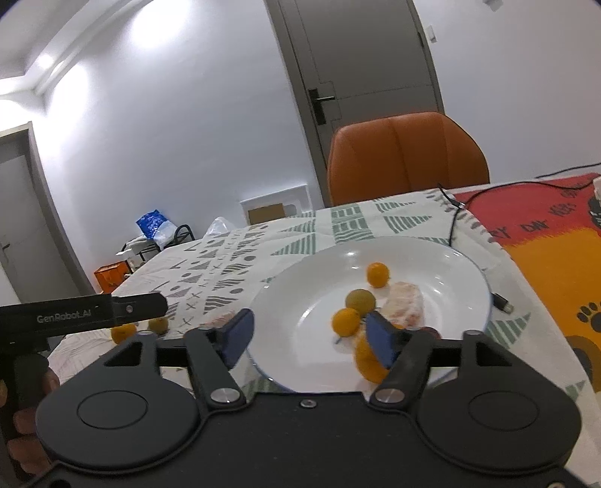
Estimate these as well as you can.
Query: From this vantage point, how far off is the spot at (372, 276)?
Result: 0.28 m
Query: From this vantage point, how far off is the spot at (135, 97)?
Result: 1.56 m
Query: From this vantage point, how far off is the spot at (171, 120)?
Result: 1.64 m
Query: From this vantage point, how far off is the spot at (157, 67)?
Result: 1.46 m
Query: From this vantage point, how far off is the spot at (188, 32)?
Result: 1.35 m
